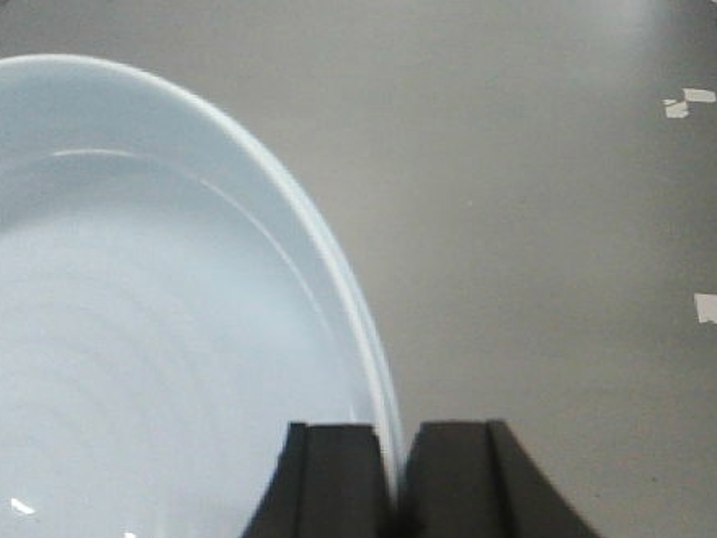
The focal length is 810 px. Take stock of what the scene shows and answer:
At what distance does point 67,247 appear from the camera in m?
0.167

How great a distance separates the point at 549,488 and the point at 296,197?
0.064 metres

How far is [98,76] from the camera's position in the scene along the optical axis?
0.504ft

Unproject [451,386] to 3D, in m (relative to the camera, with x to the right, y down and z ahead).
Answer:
(0.147, 0.186, 1.275)

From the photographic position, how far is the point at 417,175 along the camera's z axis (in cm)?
165.5

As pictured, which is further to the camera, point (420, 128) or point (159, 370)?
point (420, 128)

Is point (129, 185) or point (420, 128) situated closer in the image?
point (129, 185)

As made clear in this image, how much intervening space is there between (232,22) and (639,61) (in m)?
1.031

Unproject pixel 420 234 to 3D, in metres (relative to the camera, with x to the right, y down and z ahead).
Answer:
(0.118, -0.065, 1.528)

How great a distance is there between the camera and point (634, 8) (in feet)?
6.883

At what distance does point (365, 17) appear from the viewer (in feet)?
6.969

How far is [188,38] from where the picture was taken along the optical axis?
6.763 feet

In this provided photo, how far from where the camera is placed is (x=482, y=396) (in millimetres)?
1261

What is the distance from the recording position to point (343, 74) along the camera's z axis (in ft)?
6.311

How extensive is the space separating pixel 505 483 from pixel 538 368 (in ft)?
4.101

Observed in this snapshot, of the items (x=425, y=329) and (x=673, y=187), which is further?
(x=673, y=187)
